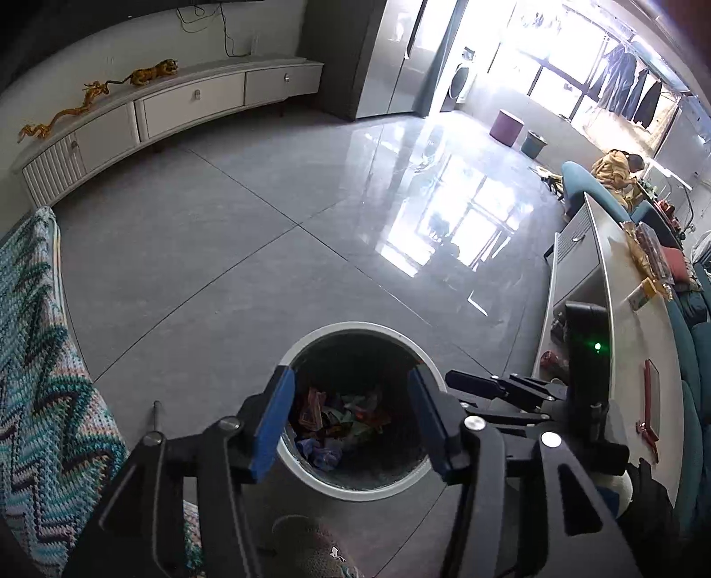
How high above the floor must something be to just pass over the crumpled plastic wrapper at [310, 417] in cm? 12.6 cm.
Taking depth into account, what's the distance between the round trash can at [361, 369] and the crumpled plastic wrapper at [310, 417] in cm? 12.9 cm.
